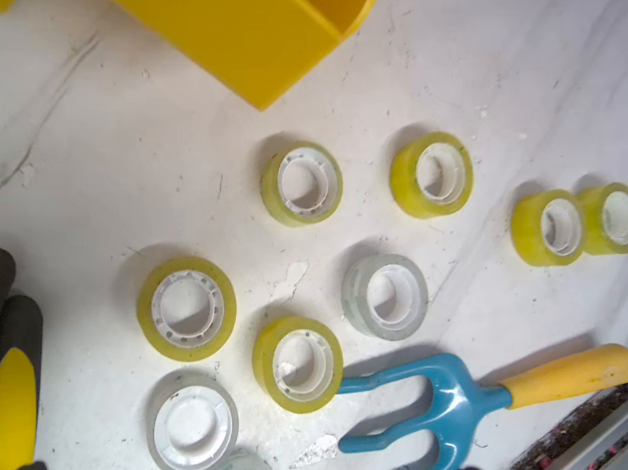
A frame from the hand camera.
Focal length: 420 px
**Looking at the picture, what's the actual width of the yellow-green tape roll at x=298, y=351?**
roughly 4.5 centimeters

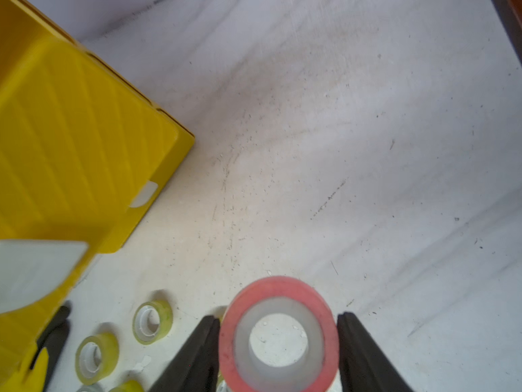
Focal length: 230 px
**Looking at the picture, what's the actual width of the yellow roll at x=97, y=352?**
roughly 5.2 centimeters

